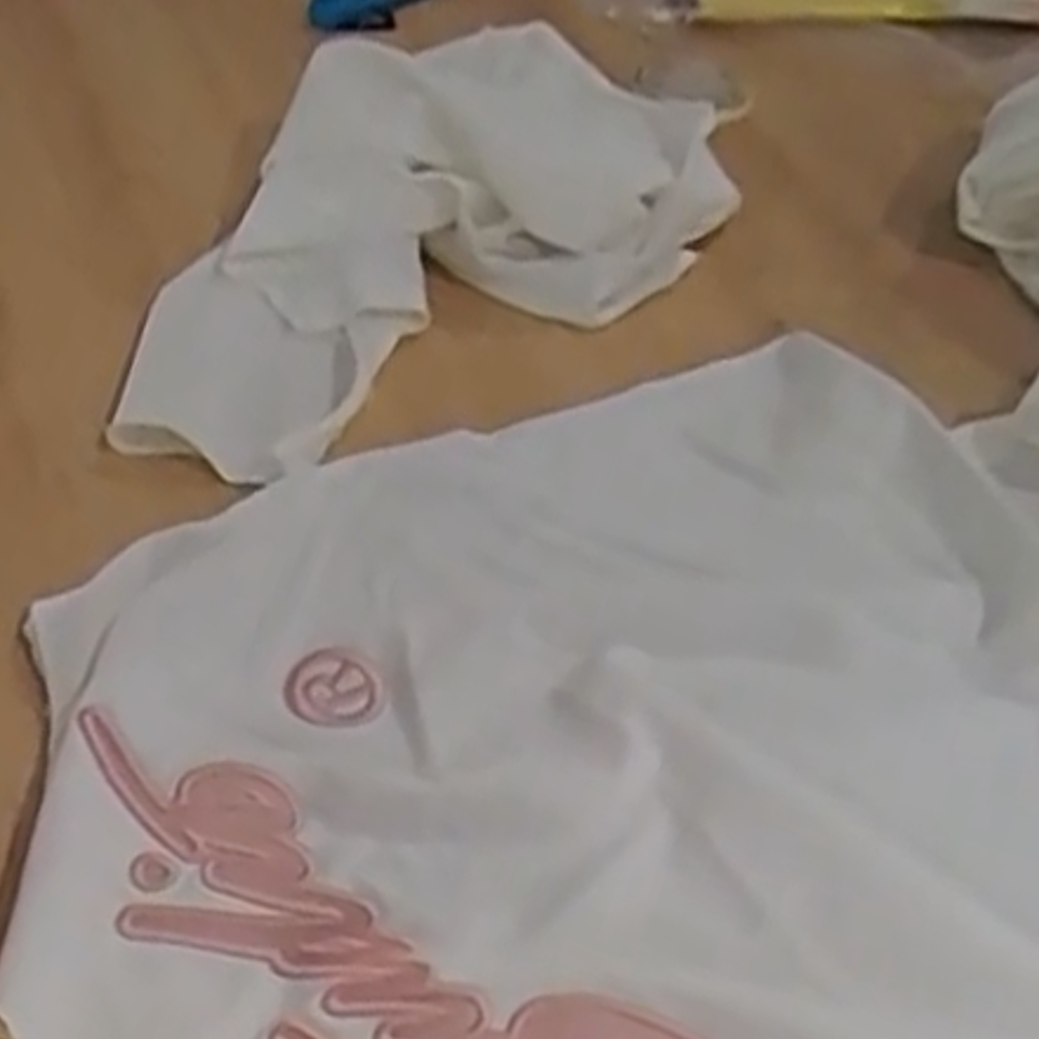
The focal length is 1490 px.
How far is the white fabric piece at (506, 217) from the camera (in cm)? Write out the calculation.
Opposite edges: (117, 402), (715, 117)
Physical size ≈ 30.1 cm
Apparent size = √((715 - 117)² + (402 - 117)²) = 662 px
Depth = focal length · physical size / apparent size = 1490 · 30.1 / 662 = 67.7 cm
